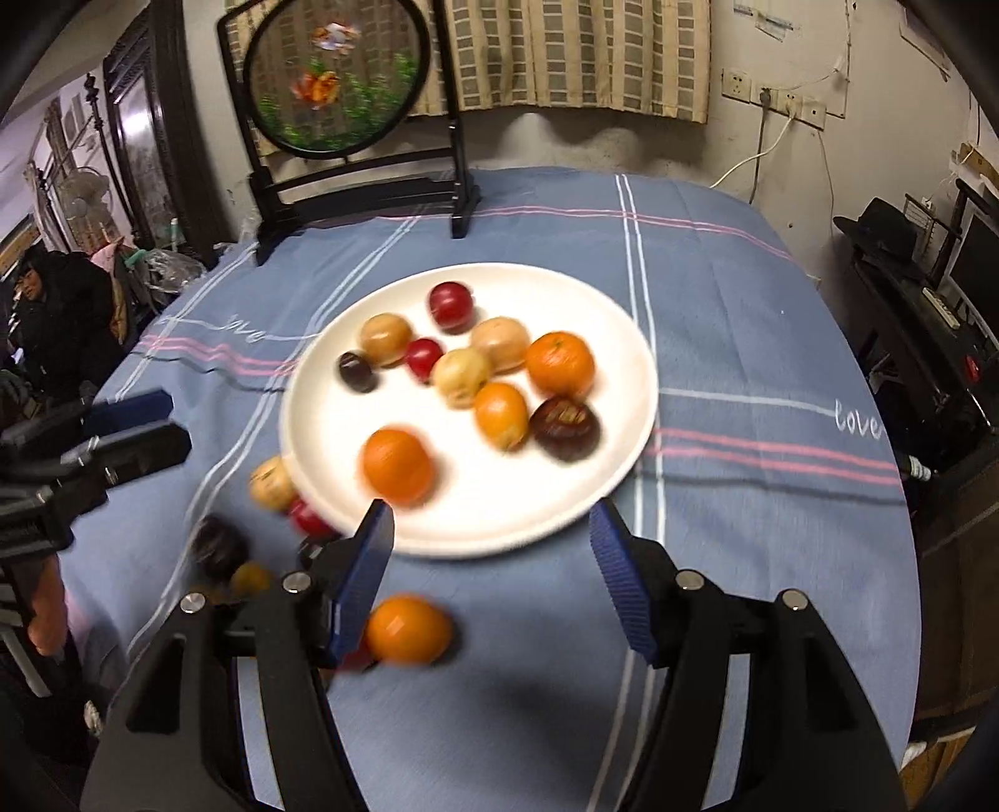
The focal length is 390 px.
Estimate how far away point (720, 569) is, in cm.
17.0
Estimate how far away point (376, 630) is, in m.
0.148
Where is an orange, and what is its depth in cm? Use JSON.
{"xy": [560, 359], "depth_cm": 23.5}
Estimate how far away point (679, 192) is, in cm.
46.9
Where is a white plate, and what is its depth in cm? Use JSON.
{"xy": [494, 500], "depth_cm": 21.6}
